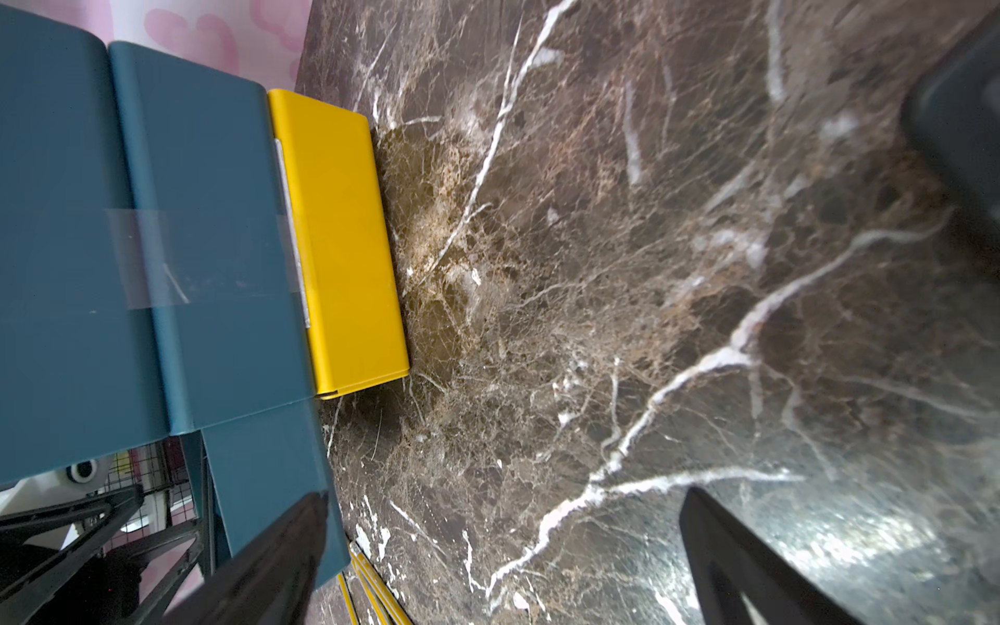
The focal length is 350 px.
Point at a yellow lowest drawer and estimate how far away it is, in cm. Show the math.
Pixel: (352, 317)
Edge pixels: (317, 100), (364, 387)
Size in pixels = sqrt((364 - 317)^2 + (387 - 100)^2) = 291 px
Physical size: about 20.5 cm
Distance = focal length * physical size / size in pixels = 350 * 20.5 / 291 = 24.7 cm
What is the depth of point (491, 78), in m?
0.209
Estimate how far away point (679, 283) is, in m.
0.152
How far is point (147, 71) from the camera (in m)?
0.195
